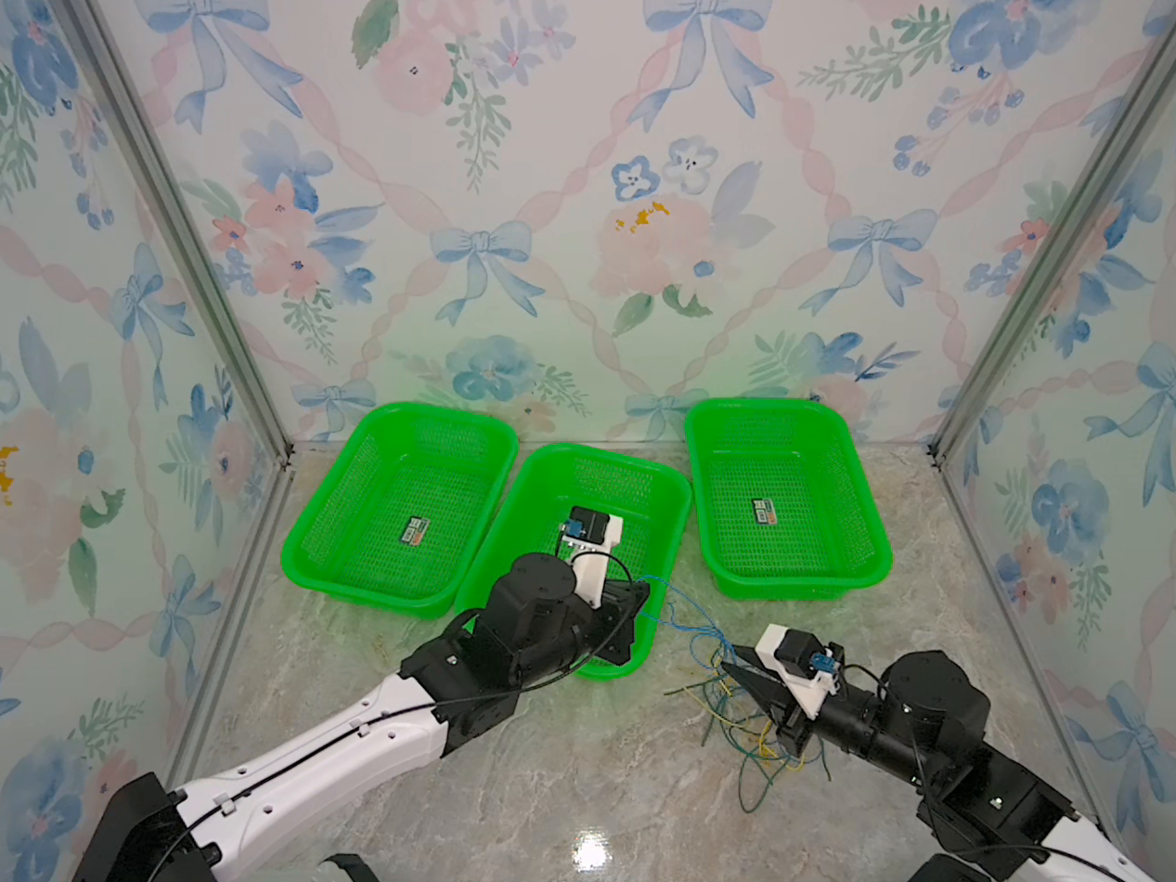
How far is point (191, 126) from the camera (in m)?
0.85
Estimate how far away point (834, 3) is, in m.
0.77
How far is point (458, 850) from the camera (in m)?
0.82
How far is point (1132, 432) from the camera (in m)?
0.86
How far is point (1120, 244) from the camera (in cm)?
88.1
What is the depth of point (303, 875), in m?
0.61
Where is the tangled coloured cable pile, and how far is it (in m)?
(729, 709), 0.916 m
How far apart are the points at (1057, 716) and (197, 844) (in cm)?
106.7
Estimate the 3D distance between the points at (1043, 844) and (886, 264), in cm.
78.9
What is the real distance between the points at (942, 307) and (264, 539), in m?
1.13
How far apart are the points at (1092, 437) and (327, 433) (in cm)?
117.9
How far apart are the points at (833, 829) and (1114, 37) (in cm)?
97.0
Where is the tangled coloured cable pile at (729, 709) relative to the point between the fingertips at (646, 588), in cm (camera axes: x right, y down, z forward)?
12.7, 17.8, 16.8
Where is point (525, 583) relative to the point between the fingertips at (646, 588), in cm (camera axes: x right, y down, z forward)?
-11.8, -2.3, -18.6
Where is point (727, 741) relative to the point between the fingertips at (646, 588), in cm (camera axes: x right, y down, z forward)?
11.6, 20.6, 12.7
